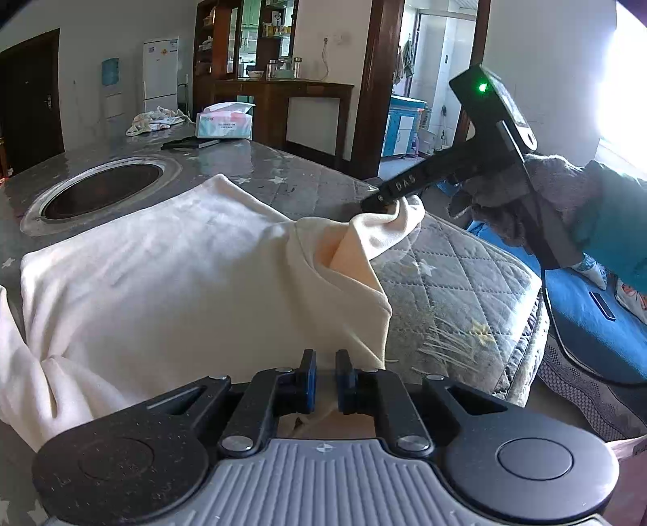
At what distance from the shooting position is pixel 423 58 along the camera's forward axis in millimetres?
2941

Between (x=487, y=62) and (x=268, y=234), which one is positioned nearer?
(x=268, y=234)

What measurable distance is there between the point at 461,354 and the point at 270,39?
11.358 feet

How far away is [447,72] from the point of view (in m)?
3.088

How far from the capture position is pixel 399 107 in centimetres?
253.5

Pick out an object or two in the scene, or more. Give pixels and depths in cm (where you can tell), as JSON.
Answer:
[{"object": "tissue pack", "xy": [225, 124], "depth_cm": 56.5}, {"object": "blue seat", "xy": [586, 324]}, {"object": "cream garment", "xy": [162, 275], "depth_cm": 22.6}, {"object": "crumpled cloth", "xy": [156, 119], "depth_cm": 75.3}, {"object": "grey quilted table cover", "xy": [445, 279], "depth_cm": 27.0}]

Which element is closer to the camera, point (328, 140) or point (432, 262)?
point (432, 262)

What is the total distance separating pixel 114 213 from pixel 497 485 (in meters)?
0.438

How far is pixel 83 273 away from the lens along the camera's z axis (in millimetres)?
213

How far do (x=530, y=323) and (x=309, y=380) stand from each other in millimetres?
236

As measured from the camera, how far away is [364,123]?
81.42 inches

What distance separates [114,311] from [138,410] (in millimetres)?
167

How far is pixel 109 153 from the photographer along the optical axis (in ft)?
1.847

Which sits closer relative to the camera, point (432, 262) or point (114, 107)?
point (432, 262)

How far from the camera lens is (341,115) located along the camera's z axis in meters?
2.077

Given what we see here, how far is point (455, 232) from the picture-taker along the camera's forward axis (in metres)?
0.352

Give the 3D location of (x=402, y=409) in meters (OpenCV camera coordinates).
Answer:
(0.020, 0.033, 0.073)

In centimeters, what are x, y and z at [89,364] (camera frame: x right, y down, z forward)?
(-15.7, 5.3, 14.8)
